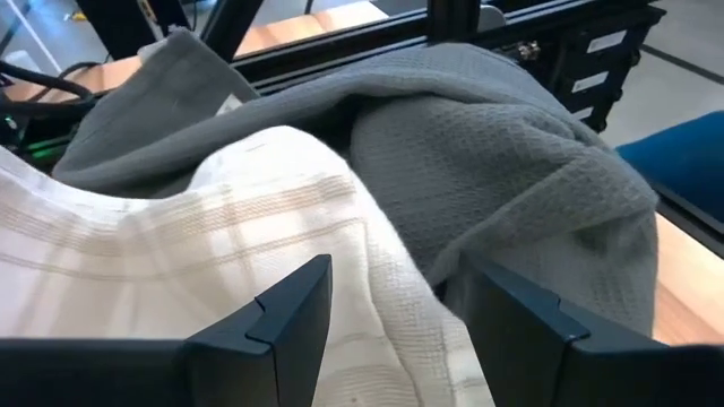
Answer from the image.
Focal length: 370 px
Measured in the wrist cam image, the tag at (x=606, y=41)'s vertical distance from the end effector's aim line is 8.7 cm up.
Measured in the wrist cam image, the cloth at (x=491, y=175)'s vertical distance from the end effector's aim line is 2.0 cm up.
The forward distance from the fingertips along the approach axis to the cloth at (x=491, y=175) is 3.6 cm.
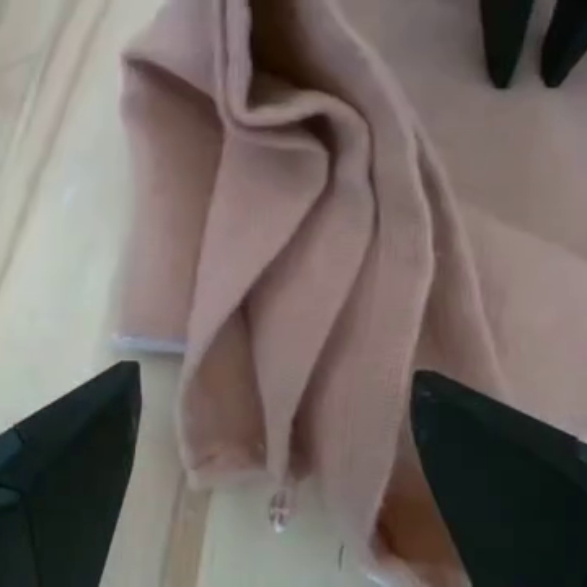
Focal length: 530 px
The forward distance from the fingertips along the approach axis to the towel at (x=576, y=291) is 6.9 cm.
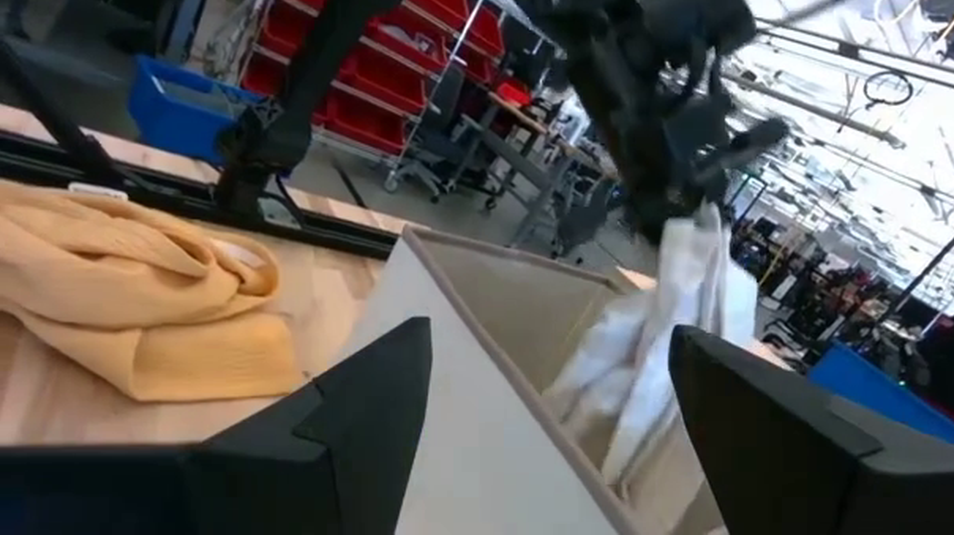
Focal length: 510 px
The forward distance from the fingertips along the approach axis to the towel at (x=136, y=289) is 26.1 cm.
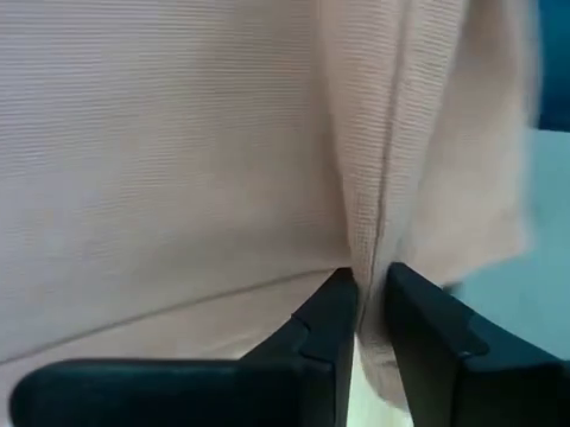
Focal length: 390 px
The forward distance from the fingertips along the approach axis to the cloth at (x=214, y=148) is 1.7 cm.
